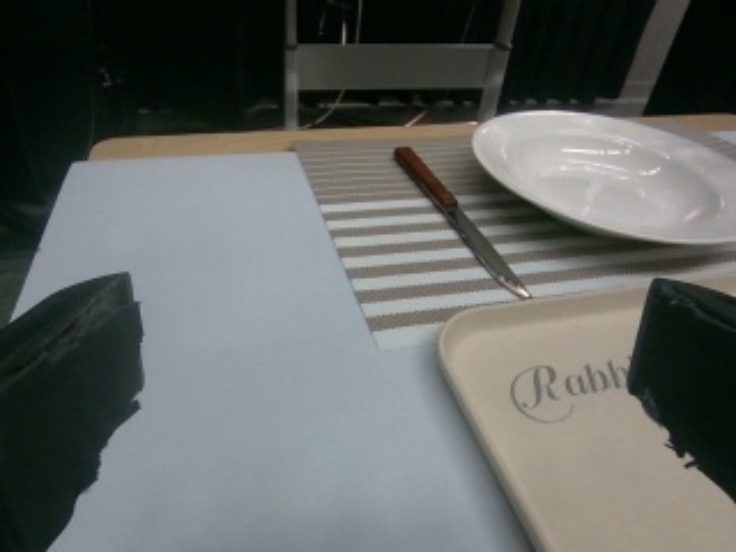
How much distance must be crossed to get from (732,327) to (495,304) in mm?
226

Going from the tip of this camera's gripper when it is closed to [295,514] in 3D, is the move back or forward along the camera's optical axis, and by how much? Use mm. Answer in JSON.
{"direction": "forward", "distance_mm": 75}

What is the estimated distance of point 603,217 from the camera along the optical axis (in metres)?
0.380

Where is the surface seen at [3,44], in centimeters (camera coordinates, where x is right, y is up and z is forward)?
(-82.9, 52.7, 108.0)

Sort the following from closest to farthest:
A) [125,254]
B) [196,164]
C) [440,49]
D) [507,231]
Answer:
1. [125,254]
2. [507,231]
3. [196,164]
4. [440,49]

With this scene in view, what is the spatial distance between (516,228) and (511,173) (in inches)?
2.28

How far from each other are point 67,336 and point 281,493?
0.149 m

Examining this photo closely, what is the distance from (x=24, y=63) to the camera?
3.675 ft

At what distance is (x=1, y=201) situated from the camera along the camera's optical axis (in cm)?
121.0

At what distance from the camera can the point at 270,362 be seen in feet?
0.810

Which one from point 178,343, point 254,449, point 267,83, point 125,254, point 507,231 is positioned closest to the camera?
point 254,449

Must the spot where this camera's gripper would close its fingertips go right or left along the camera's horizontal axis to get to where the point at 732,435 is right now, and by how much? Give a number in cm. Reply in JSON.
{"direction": "right", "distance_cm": 4.8}

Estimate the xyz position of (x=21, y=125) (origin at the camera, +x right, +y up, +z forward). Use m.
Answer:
(-0.852, 0.371, 1.172)

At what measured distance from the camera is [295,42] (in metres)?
1.607

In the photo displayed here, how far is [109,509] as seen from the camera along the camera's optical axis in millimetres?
182

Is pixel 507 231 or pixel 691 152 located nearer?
pixel 507 231

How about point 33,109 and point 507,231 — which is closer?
point 507,231

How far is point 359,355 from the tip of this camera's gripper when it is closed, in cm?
14.6

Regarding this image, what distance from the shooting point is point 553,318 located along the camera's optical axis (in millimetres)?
285

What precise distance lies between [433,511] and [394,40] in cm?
202.7

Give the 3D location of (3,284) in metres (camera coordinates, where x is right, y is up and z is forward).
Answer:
(-0.935, -0.021, 1.219)

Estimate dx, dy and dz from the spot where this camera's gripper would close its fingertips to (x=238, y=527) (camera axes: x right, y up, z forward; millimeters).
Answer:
(-51, -86, 68)

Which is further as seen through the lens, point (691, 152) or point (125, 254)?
point (691, 152)

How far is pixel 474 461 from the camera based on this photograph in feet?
0.708

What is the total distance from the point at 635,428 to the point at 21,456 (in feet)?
0.800

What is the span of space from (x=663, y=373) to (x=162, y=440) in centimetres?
19.1

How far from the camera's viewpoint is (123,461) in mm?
198
